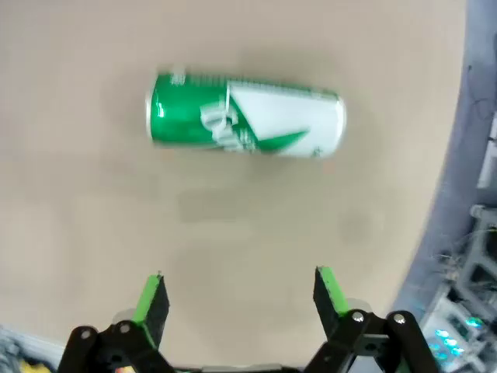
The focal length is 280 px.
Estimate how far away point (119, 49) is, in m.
0.185
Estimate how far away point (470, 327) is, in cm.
142.9
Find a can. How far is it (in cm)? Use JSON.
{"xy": [196, 110], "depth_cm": 16.2}
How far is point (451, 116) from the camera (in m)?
0.246
